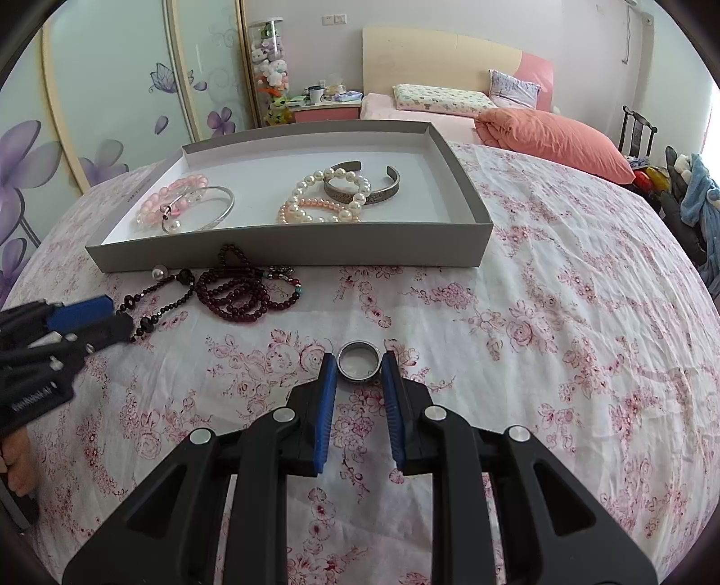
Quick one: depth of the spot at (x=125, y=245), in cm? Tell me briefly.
15.1 centimeters or so.

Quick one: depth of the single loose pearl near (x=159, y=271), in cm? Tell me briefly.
16.4 centimeters or so.

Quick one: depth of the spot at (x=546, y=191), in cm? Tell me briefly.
24.2 centimeters or so.

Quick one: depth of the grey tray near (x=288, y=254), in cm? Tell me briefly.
16.0 centimeters or so.

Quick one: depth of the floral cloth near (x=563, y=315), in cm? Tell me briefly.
14.0 centimeters or so.

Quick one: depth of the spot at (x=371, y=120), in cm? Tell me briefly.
27.3 centimeters or so.

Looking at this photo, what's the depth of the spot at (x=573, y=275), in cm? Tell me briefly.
Maybe 16.2 centimeters.

